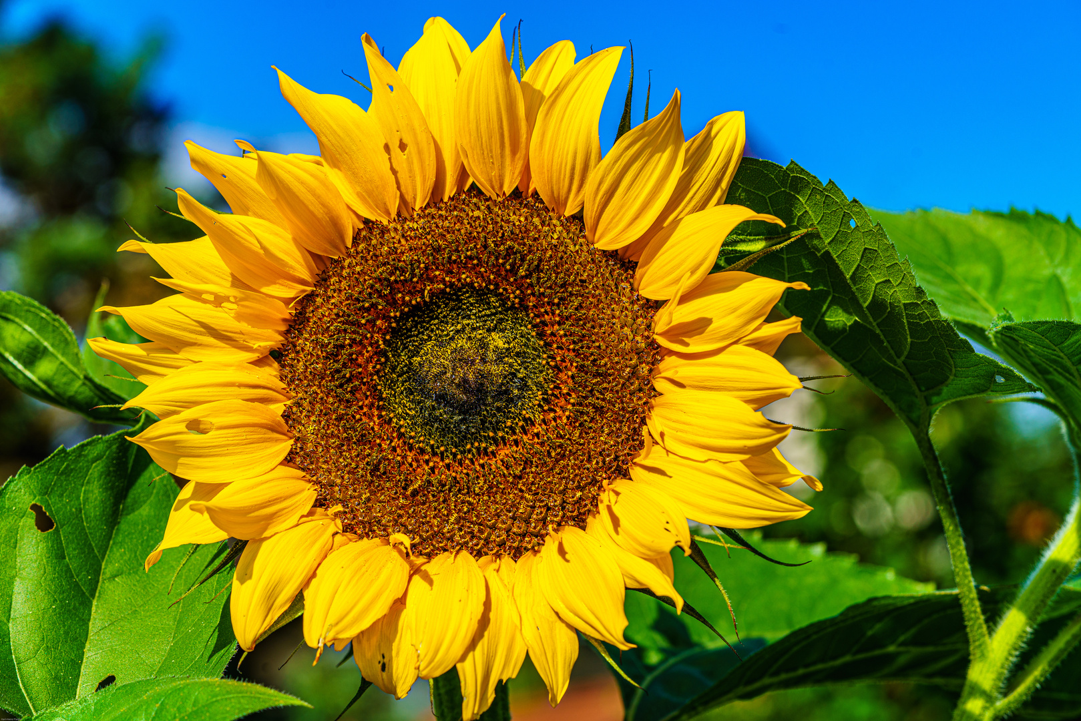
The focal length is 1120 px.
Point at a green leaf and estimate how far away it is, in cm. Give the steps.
Position in the image: (862, 296)
Endpoints: (742, 162), (958, 398)
Span in the image = √((958 − 742)² + (398 − 162)²) = 320 px
Actual span ≈ 10.9 cm
Distance from the camera = focal length × actual span ÷ span in the image = 1120 × 10.9 ÷ 320 = 38.1 cm
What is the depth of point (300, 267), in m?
0.39
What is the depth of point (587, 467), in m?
0.38
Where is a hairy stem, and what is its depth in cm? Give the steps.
Position in the image: (955, 549)
Endpoints: (925, 430), (983, 657)
Span in the image = √((983 − 925)² + (657 − 430)²) = 234 px
Actual span ≈ 8.5 cm
Distance from the camera = focal length × actual span ÷ span in the image = 1120 × 8.5 ÷ 234 = 40.7 cm
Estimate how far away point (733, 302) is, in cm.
35.2
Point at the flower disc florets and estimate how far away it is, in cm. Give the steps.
Position in the image: (471, 375)
Endpoints: (289, 459), (642, 298)
Span in the image = √((642 − 289)² + (459 − 298)²) = 388 px
Actual span ≈ 13.9 cm
Distance from the camera = focal length × actual span ÷ span in the image = 1120 × 13.9 ÷ 388 = 40.1 cm
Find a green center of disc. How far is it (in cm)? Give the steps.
Position in the image: (464, 372)
Endpoints: (384, 400), (541, 346)
Span in the image = √((541 − 384)² + (400 − 346)²) = 166 px
Actual span ≈ 6.1 cm
Distance from the camera = focal length × actual span ÷ span in the image = 1120 × 6.1 ÷ 166 = 41.2 cm
